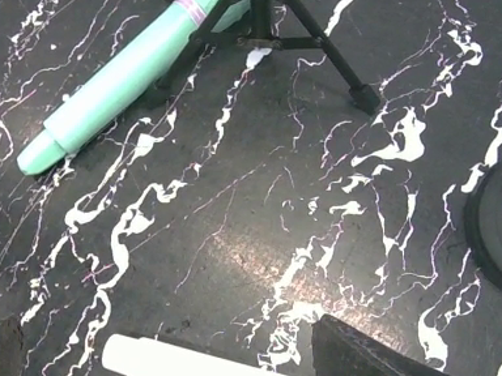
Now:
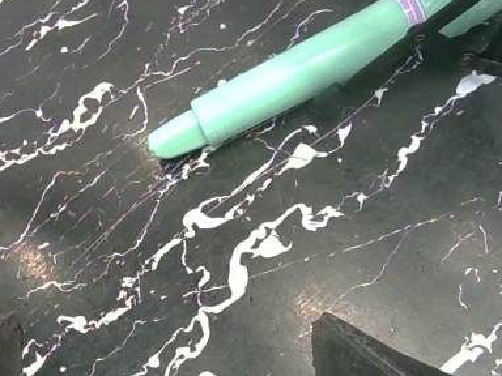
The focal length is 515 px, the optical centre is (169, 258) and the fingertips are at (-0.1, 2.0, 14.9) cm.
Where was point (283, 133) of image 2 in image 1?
[125, 129]
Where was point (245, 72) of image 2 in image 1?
[82, 85]
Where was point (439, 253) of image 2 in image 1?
[262, 196]
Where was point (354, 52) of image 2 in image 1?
[161, 54]
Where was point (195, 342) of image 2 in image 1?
[101, 315]
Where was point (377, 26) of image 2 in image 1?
[171, 31]
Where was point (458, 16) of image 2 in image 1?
[218, 20]
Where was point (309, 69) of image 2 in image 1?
[130, 76]
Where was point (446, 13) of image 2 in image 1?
[209, 20]
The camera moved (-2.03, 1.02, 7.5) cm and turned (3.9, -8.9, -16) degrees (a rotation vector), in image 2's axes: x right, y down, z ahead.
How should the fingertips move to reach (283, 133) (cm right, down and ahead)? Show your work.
Same point in image 1: (125, 129)
Lens distortion: small
Without the rotation = (125, 129) rotated by (-3.9, 8.9, 16) degrees = (236, 169)
Parallax in x = 236 - 283 = -47 px
Pixels from centre = 236 - 169 = 67 px
Depth = (focal length * move right - pixels from centre * move ahead) / parallax = (515 * (-2.03) - 67 * 7.5) / (-47) = (-1045.45 - 502.5) / (-47) = -1547.95 / (-47) = 32.9 cm
Right of the camera = (x - centre x) * depth / focal length = (283 - 169) * 32.9 / 515 = 7.3 cm
Down from the camera = (y - centre y) * depth / focal length = (133 - 258) * 32.9 / 515 = -8.0 cm
Offset = (right, down, depth) - fingertips = (7.3, -8.0, 32.9) - (-0.1, 2.0, 14.9) = (7.4, -10.0, 18.0) cm
Would closing now pinch that exact spot? no
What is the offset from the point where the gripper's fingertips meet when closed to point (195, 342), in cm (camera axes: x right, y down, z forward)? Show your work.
Same point in image 1: (101, 315)
Lens distortion: small
Without the rotation = (101, 315) rotated by (-3.9, 8.9, 16) degrees = (162, 340)
Parallax in x = 162 - 195 = -33 px
Pixels from centre = 162 - 169 = -7 px
Depth = (focal length * move right - pixels from centre * move ahead) / parallax = (515 * (-2.03) - (-7) * 7.5) / (-33) = (-1045.45 - (-52.5)) / (-33) = -992.95 / (-33) = 30.1 cm
Right of the camera = (x - centre x) * depth / focal length = (195 - 169) * 30.1 / 515 = 1.5 cm
Down from the camera = (y - centre y) * depth / focal length = (342 - 258) * 30.1 / 515 = 4.9 cm
Offset = (right, down, depth) - fingertips = (1.5, 4.9, 30.1) - (-0.1, 2.0, 14.9) = (1.6, 2.9, 15.2) cm
Would closing now pinch that exact spot? no
